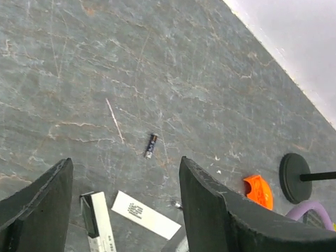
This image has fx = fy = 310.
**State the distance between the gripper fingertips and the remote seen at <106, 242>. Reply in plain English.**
Right now, the remote seen at <106, 242> is 257 mm from the gripper tips.

